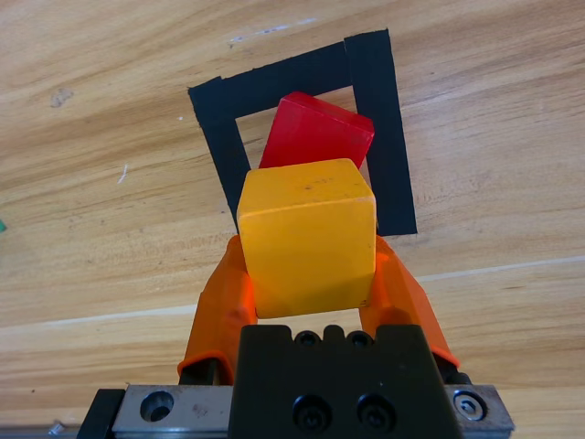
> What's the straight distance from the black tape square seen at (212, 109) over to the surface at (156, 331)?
About 16.7 cm apart.
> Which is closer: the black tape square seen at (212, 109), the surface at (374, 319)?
Should be the surface at (374, 319).
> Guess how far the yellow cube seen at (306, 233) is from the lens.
11.2 cm or so.
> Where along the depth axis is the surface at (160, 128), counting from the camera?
It's 19.8 cm away.
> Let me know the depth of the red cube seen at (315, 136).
That's 14.5 cm.
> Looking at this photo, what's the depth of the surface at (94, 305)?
Its depth is about 26.3 cm.
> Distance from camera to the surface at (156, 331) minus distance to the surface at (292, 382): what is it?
The surface at (156, 331) is 19.2 cm farther back.
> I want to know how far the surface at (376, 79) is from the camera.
That's 16.8 cm.
